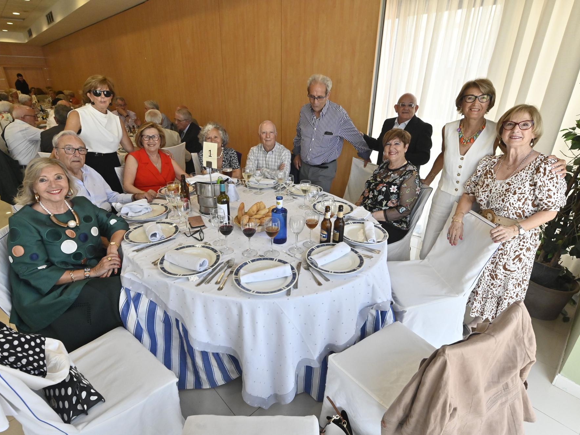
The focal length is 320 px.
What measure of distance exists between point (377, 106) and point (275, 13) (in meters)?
2.08

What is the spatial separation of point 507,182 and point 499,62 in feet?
5.30

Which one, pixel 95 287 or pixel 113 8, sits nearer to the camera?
pixel 95 287

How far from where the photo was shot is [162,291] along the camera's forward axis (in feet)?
5.26

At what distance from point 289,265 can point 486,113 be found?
200 cm

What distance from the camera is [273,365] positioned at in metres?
1.58

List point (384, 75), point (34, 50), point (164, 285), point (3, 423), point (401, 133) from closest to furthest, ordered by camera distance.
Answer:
1. point (3, 423)
2. point (164, 285)
3. point (401, 133)
4. point (384, 75)
5. point (34, 50)

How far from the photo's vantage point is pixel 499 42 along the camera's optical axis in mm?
2879

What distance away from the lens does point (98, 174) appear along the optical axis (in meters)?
2.67

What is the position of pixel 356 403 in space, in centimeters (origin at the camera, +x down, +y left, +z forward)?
(80, -29, 139)

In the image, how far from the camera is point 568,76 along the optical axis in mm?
2557

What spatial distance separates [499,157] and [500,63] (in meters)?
1.37

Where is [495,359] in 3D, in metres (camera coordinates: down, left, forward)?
(0.50, -0.73, 1.14)

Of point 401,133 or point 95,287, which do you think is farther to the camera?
point 401,133

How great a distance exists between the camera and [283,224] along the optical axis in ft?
6.15

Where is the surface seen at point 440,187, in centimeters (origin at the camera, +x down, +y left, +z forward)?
(-25, -127, 268)

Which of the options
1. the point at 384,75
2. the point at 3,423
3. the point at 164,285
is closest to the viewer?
the point at 3,423

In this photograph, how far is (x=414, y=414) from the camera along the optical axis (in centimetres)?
104

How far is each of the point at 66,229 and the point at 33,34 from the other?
15.5m

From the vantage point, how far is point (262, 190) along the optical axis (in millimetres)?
2837

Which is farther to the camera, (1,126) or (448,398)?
(1,126)

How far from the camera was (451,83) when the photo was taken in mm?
3308

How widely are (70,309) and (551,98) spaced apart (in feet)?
12.5
